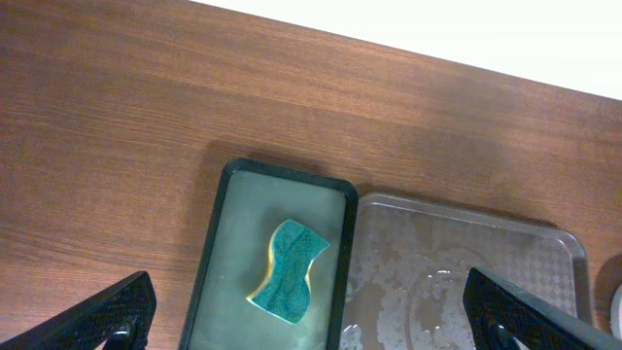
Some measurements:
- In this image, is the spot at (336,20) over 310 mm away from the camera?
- yes
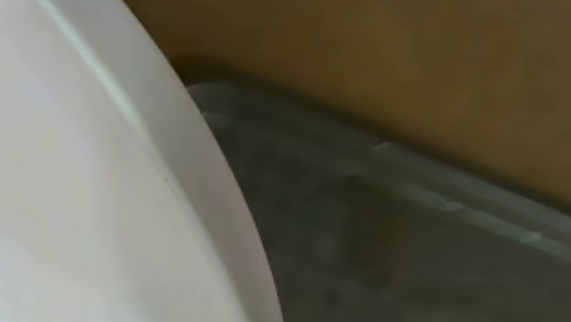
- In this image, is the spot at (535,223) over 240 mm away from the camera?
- yes
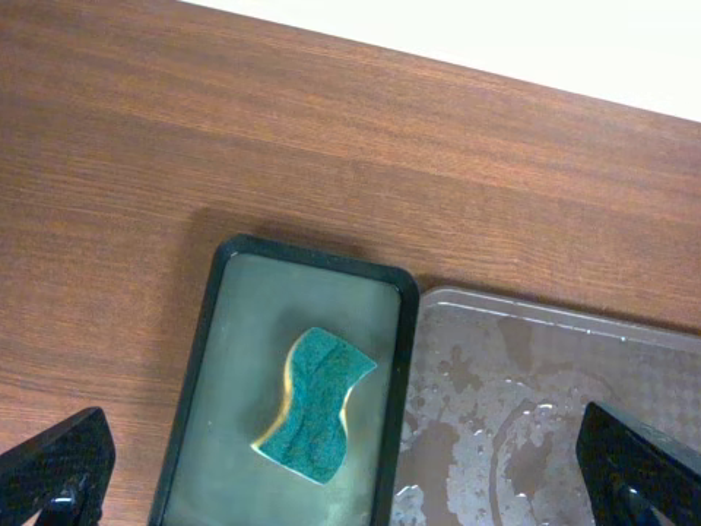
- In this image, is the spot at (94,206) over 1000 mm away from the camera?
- no
